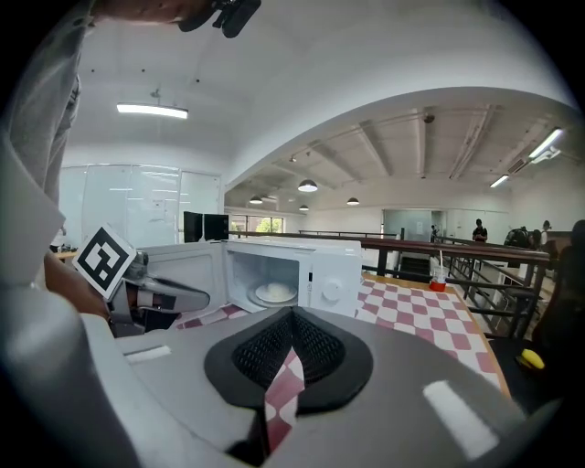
Weighing the spot at (249, 309) against the spot at (201, 144) for camera distance, the nearer is the spot at (249, 309).
The estimated depth of the spot at (346, 150) from the camera is 3.42 metres.
Of the spot at (318, 198) and the spot at (181, 178), the one in front from the camera's view is the spot at (181, 178).
For the spot at (273, 352) versus the spot at (211, 204), closer to the camera is the spot at (273, 352).
The distance from the spot at (273, 352) to the spot at (181, 178) is 3.58 metres.
A straight line from the spot at (318, 198) to the spot at (346, 150) would be 2.29 metres long.
